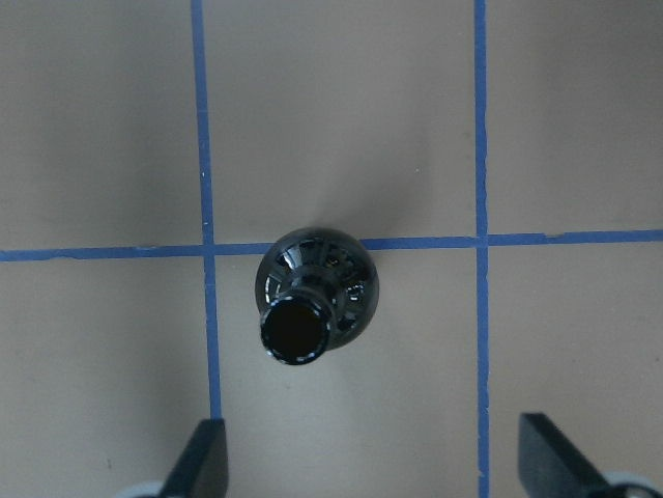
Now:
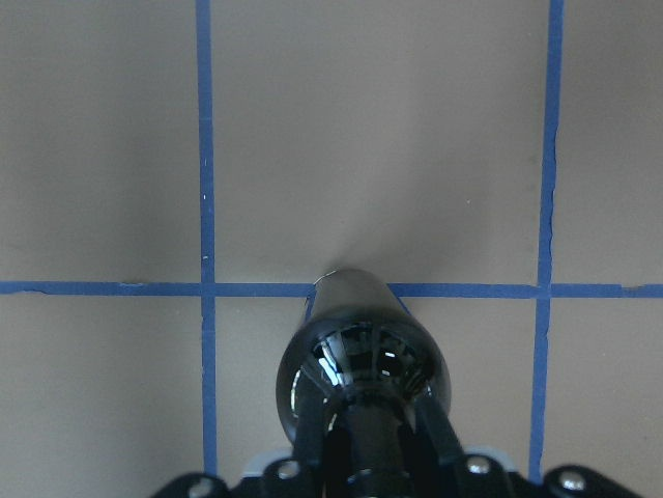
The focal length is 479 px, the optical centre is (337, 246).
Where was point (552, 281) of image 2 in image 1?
[488, 232]
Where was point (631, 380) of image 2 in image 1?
[558, 312]
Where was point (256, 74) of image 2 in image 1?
[242, 73]
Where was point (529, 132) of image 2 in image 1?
[464, 112]
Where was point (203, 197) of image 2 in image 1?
[202, 174]
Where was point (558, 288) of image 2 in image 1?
[494, 238]
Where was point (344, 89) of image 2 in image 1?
[313, 83]
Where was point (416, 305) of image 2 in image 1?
[380, 257]
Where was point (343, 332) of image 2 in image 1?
[301, 244]
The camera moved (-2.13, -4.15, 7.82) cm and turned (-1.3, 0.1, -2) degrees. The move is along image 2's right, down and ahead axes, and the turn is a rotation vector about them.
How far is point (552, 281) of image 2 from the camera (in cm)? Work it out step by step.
In image 1: (488, 232)
Lens distortion: small
Corrected for the turn = (488, 232) rotated by (1.3, -0.1, 2) degrees = (488, 226)
Shift in x = 488 - 552 = -64 px
Pixels from centre = 488 - 337 = 151 px
Depth = (focal length × move right - pixels from centre × move ahead) / shift = (479 × (-2.13) - 151 × 7.82) / (-64) = (-1020.27 - 1180.82) / (-64) = -2201.09 / (-64) = 34.4 cm
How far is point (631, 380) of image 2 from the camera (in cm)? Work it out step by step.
In image 1: (558, 312)
Lens distortion: small
Corrected for the turn = (558, 312) rotated by (1.3, -0.1, 2) degrees = (554, 309)
Shift in x = 554 - 631 = -77 px
Pixels from centre = 554 - 337 = 217 px
Depth = (focal length × move right - pixels from centre × move ahead) / shift = (479 × (-2.13) - 217 × 7.82) / (-77) = (-1020.27 - 1696.94) / (-77) = -2717.21 / (-77) = 35.3 cm
